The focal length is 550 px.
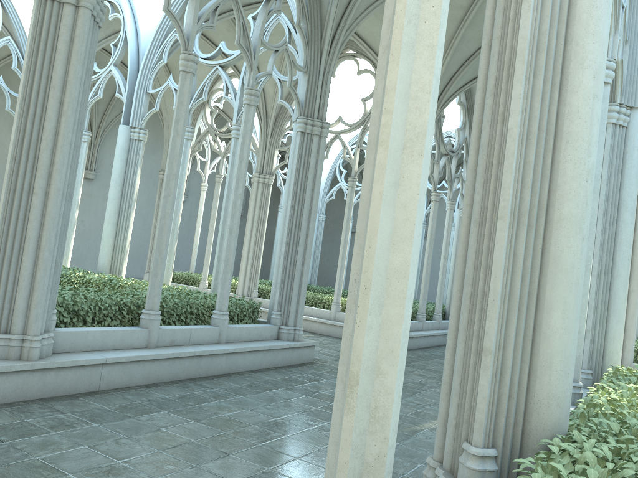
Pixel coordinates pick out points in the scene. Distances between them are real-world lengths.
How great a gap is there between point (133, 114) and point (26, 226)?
23.0 ft

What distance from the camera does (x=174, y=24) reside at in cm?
686

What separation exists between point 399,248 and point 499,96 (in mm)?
1774

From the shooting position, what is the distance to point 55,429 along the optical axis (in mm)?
4492

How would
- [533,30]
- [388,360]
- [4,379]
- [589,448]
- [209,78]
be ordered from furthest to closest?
[209,78] > [4,379] > [533,30] > [589,448] > [388,360]

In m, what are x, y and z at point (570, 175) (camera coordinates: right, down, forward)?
(1.29, -0.33, 2.83)

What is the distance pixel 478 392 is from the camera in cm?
273

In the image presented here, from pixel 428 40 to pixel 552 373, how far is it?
1907 mm

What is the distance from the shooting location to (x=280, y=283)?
29.7ft

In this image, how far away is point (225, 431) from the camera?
16.5 feet

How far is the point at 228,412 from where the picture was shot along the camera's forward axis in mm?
5656

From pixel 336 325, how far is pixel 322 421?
7850 millimetres

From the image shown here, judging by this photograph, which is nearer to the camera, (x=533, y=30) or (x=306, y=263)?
(x=533, y=30)

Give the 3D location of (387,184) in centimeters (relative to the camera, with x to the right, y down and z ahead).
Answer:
(19, -15, 156)

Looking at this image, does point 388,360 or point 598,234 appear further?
point 598,234

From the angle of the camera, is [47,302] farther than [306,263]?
No

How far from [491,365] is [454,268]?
48.6 feet

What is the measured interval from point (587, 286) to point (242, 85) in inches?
284

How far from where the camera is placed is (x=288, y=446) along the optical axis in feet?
15.8

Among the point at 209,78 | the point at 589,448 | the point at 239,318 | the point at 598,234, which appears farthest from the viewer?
the point at 209,78

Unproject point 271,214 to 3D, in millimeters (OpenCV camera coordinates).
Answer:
(-2519, -1318, 29583)

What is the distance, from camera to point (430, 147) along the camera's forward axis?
1.62m

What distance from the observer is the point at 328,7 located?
30.2 ft
